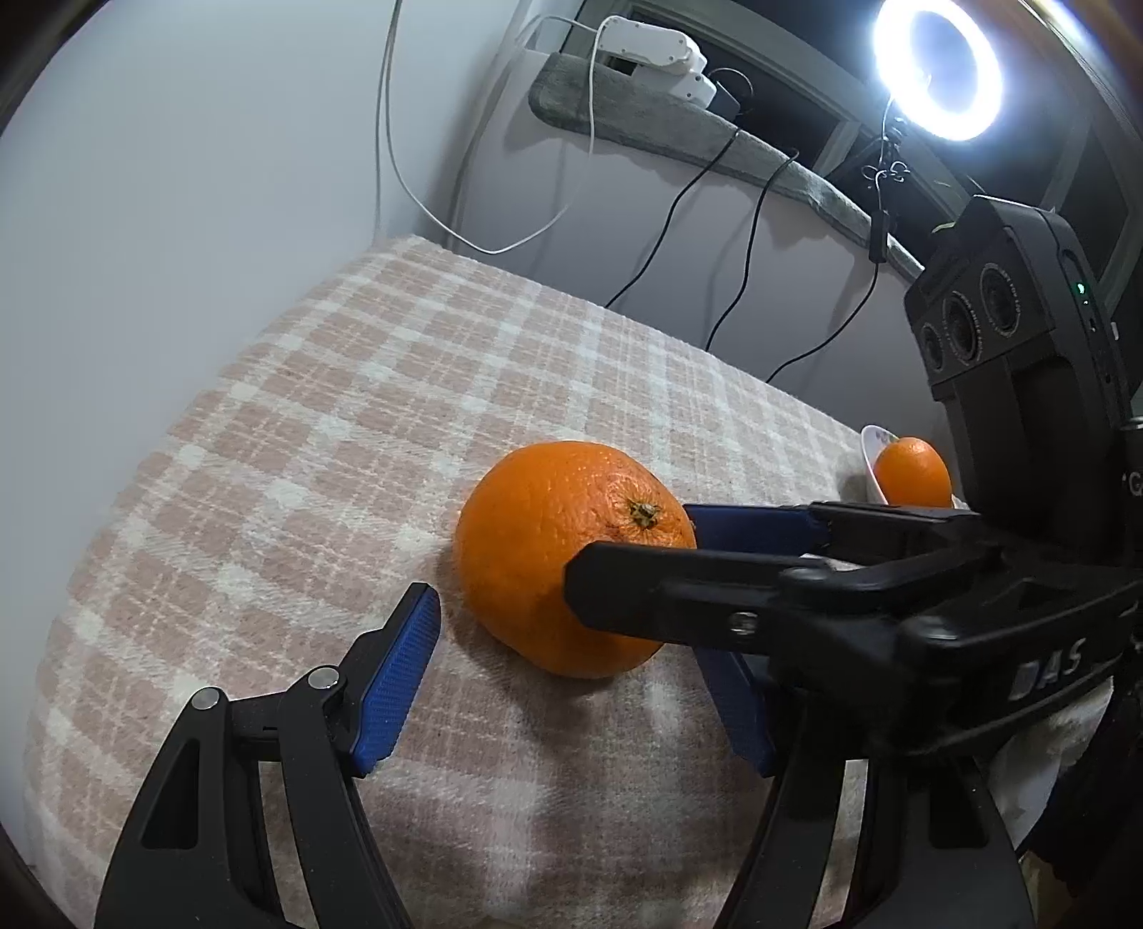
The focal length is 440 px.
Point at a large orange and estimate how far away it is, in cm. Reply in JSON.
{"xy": [553, 498], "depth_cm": 10.8}
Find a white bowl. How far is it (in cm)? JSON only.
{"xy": [875, 440], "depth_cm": 29.9}
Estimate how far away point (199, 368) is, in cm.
13.8
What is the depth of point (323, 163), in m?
0.160
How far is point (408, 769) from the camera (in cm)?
9.4
